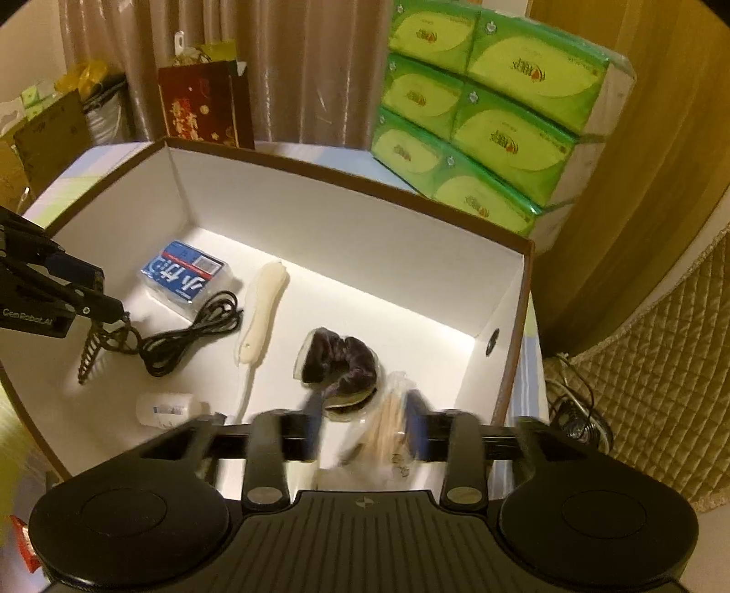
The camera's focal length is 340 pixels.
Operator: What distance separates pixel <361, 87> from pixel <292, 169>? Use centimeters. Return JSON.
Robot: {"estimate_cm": 111.0}
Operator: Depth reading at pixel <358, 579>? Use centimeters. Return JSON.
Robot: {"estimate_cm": 3.8}
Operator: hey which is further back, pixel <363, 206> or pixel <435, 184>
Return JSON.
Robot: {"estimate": "pixel <435, 184>"}
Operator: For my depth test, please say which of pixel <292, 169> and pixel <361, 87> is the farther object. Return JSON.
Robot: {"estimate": "pixel <361, 87>"}
